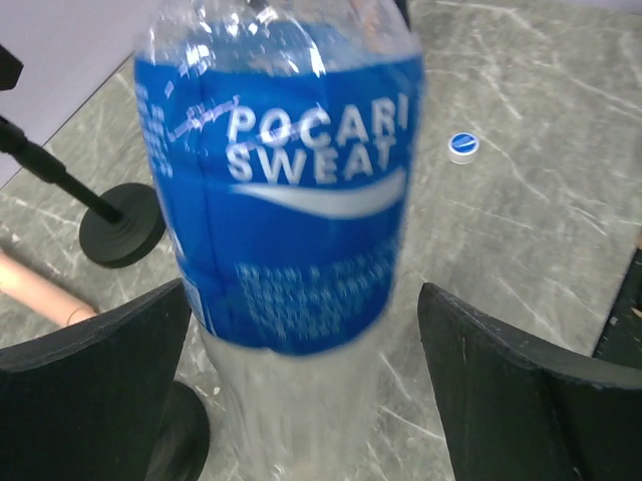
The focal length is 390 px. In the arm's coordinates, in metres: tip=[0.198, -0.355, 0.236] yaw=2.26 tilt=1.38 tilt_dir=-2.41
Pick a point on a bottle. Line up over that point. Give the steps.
Bottle: pixel (279, 105)
Spot straight below the gripper: (304, 289)
Offset right in the image ≈ 0.018 m (measured parallel to the ground, though from here the point appears left of the landing spot)
Offset up in the image ≈ -0.005 m (measured parallel to the ground, though from here the point appears above the landing spot)
Image right, in the arm's axes = (cos(yaw), sin(yaw)) = (cos(2.26), sin(2.26)) = (-0.636, 0.772)
Image up, in the arm's axes = (-sin(yaw), cos(yaw)) = (-0.772, -0.636)
Move = offset right · image right + offset up · image up = 0.018 · (-0.636, 0.772) + (-0.005) · (-0.772, -0.636) = (-0.008, 0.017) m
New position = tip + move = (0.198, -0.355) + (-0.008, 0.017) = (0.190, -0.338) m
Length of the move = √((-0.008)² + 0.017²) = 0.019 m
Lined up before moving (within 0.02 m)? 0.019 < 0.02, so yes
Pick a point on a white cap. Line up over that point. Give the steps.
White cap: pixel (464, 142)
Spot straight below the gripper: (304, 289)
Offset right in the image ≈ 0.117 m
Offset up in the image ≈ 0.234 m
Image right, in the arm's axes = (cos(yaw), sin(yaw)) = (cos(2.26), sin(2.26)) = (-0.636, 0.772)
Image up, in the arm's axes = (-sin(yaw), cos(yaw)) = (-0.772, -0.636)
Move = offset right · image right + offset up · image up = 0.117 · (-0.636, 0.772) + 0.234 · (-0.772, -0.636) = (-0.255, -0.059) m
New position = tip + move = (0.198, -0.355) + (-0.255, -0.059) = (-0.057, -0.414) m
Length of the move = √((-0.255)² + (-0.059)²) = 0.262 m
Lined up before moving (within 0.02 m)? 0.262 ≥ 0.02, so no
